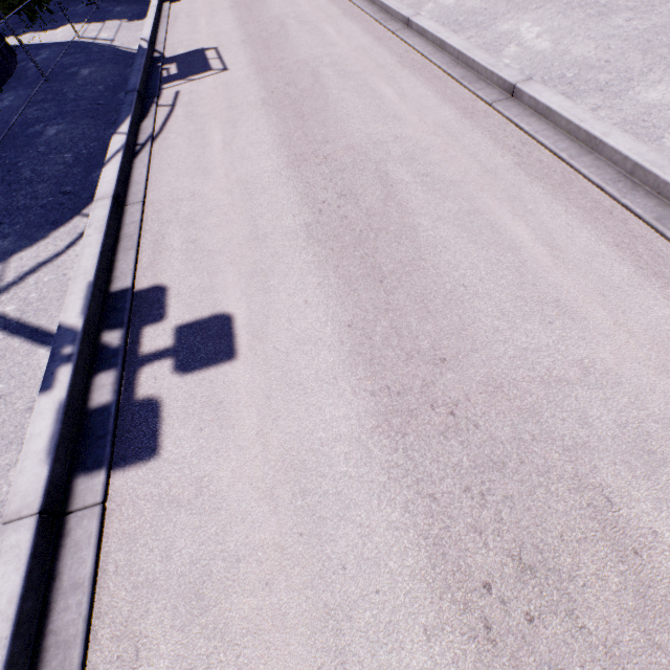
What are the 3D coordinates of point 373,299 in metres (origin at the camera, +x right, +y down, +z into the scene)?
(0.46, -0.42, 4.03)

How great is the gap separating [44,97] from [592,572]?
51.1ft

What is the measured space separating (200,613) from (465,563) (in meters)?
2.04

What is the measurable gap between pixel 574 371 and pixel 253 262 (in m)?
3.98

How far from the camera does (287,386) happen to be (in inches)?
139

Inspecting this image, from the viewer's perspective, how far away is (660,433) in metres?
2.80

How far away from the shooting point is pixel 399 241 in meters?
4.53

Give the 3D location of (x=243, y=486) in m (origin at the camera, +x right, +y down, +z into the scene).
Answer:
(-0.83, 1.37, 3.03)

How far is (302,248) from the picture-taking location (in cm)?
473

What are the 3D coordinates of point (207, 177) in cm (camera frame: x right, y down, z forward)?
(-235, -292, 620)

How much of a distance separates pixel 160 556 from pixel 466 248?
456cm

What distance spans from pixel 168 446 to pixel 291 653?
79.9 inches

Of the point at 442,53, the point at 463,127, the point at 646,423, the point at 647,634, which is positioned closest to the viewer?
the point at 647,634

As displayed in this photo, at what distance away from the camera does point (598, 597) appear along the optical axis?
7.52 ft

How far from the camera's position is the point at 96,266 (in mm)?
4715

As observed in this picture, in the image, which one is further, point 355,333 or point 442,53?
point 442,53

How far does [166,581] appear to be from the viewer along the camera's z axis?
8.86 feet

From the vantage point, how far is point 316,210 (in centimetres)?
516

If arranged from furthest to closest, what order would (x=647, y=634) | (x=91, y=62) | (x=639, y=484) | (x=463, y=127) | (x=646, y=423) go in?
(x=91, y=62) > (x=463, y=127) > (x=646, y=423) > (x=639, y=484) > (x=647, y=634)

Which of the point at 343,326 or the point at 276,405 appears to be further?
the point at 343,326

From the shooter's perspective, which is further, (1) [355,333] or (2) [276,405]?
(1) [355,333]

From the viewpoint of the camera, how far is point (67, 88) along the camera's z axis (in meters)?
10.4

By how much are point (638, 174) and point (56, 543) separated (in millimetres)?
7653
